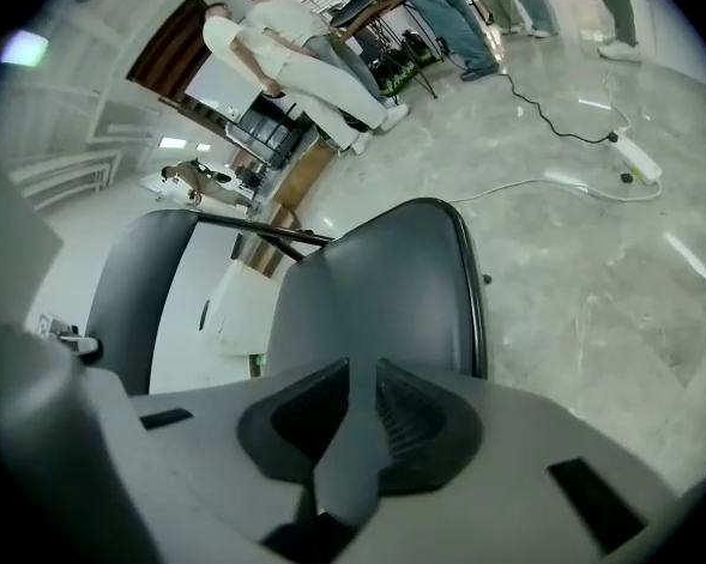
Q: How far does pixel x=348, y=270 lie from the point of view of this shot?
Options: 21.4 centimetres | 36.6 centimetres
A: 21.4 centimetres
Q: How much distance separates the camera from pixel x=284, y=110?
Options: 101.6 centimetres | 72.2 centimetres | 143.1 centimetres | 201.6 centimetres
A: 201.6 centimetres
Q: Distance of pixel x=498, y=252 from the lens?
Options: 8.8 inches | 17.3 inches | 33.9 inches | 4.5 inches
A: 17.3 inches
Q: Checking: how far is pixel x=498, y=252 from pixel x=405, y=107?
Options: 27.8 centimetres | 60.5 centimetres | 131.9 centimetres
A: 131.9 centimetres
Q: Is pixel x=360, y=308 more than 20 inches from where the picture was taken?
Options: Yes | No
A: No
